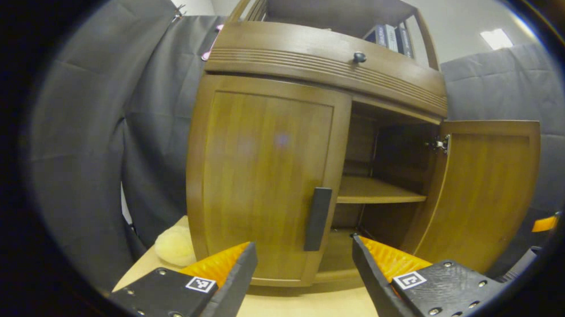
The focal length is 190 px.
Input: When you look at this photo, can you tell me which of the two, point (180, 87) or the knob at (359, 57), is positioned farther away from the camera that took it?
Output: point (180, 87)
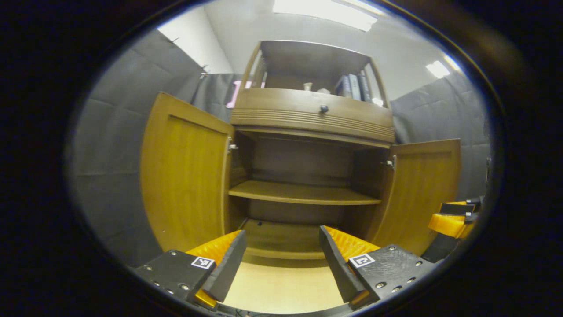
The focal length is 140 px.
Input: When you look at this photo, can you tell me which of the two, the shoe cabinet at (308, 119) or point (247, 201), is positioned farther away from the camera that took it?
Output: point (247, 201)
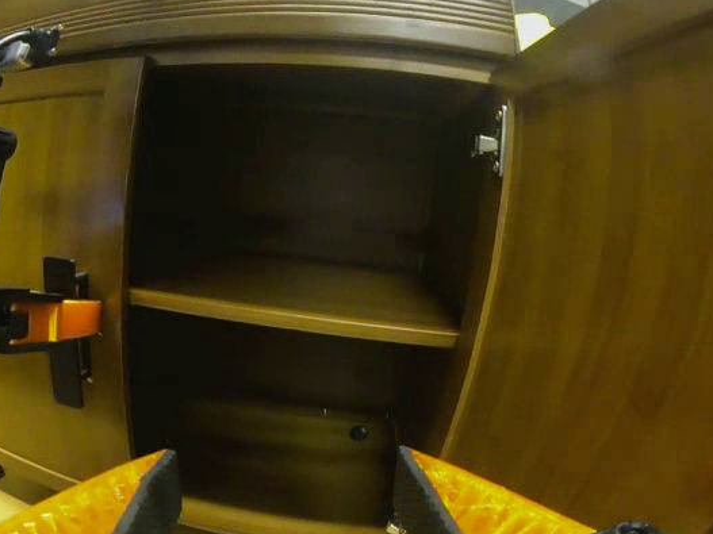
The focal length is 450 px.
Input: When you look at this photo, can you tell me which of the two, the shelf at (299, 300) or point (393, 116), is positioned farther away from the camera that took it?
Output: point (393, 116)
